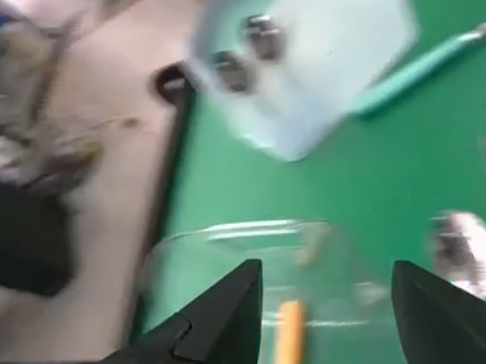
how far left-right is the pale teal handle near (405, 77) relative to the hand
A rough figure will do.
Probably 0.09 m right.
Along the approach direction, how far is the pale teal handle near (405, 77) past the fingertips? A rough figure will do.
The pale teal handle near (405, 77) is 0.27 m ahead.
Does pointing the jaws straight at the pale teal handle near (405, 77) require an upward or a downward shift in the gripper camera image?
Up, in its own frame.
